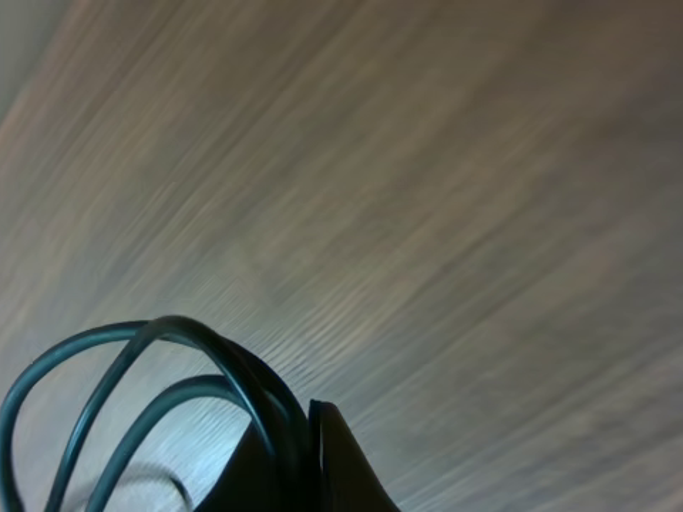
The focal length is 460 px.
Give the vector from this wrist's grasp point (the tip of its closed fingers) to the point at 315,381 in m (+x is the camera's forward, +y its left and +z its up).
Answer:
(0.152, 0.006, -0.033)

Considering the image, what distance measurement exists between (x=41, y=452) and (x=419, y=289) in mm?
321

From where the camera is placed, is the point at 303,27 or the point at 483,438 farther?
the point at 303,27

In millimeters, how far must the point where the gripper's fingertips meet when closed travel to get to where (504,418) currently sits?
143

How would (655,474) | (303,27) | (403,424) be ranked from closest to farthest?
(655,474) < (403,424) < (303,27)

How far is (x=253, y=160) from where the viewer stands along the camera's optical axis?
0.277 m

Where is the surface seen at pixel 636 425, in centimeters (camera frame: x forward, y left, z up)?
(18.8, -11.4, -6.6)

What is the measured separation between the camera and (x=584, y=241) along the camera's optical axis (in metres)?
0.202

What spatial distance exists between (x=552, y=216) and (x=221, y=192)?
186 mm

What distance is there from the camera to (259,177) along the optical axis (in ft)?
0.901

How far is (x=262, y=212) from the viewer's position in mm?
271

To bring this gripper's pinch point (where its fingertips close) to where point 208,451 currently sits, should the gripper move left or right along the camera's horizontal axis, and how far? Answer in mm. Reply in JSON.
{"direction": "left", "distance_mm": 72}

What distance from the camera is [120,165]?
1.076ft

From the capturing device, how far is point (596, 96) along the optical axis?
8.07 inches

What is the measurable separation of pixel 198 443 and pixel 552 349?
0.671ft

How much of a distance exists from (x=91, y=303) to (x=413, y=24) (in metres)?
0.285

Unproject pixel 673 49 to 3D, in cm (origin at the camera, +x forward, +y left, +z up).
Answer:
(19.5, -13.2, 8.3)

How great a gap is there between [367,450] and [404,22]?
0.221 metres

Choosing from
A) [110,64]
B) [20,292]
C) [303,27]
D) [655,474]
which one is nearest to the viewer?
[655,474]

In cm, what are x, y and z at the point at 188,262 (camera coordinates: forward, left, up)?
(29.2, 9.9, -0.4)

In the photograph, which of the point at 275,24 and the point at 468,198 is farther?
the point at 275,24

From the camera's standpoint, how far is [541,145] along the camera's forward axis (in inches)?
8.34

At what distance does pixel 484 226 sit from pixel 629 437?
10.1 centimetres

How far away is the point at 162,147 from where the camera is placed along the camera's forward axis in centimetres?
31.1

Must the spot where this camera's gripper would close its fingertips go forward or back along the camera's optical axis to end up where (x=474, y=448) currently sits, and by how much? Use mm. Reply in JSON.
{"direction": "forward", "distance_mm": 117}

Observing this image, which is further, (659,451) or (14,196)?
(14,196)

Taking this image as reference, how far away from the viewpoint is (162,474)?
0.284m
